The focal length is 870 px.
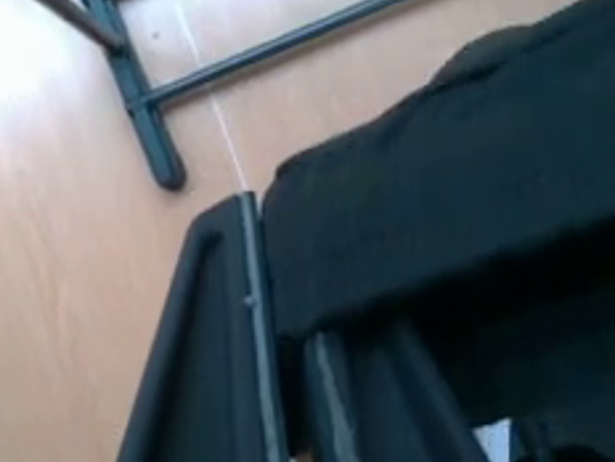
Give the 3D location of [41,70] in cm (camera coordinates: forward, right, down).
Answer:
(114.7, -36.2, -21.9)

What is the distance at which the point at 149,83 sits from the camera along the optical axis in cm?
114.7

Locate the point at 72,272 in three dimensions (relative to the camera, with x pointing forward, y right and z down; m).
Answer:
(1.149, -0.320, 0.055)

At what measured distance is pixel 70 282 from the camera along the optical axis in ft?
3.77

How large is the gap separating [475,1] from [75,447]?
0.79 m

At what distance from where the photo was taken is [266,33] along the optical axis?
3.758 feet

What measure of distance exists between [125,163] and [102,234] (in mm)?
102

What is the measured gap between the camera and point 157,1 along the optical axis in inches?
45.12

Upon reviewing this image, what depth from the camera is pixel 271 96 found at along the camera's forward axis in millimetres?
1147

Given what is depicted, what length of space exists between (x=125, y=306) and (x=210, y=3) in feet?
1.37

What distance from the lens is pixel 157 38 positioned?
3.762ft

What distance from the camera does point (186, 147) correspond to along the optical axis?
3.765 feet

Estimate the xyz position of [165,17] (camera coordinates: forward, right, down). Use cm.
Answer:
(114.6, -19.0, -28.5)

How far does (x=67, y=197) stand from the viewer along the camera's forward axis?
1148mm

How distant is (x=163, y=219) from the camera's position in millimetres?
1148
